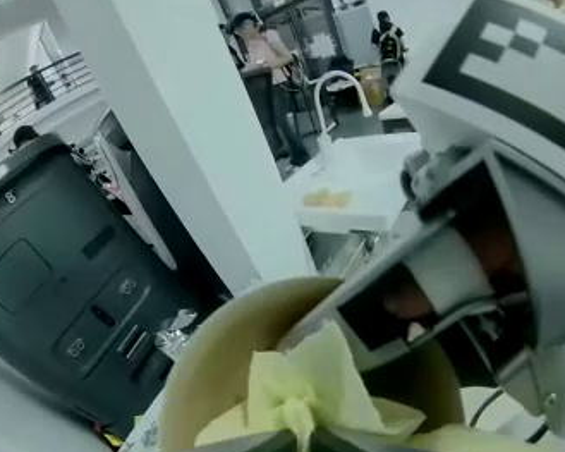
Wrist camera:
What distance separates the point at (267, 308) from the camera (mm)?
107mm
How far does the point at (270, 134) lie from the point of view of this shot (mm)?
1773mm
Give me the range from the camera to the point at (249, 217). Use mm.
649mm
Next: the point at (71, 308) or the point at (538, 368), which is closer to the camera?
the point at (538, 368)
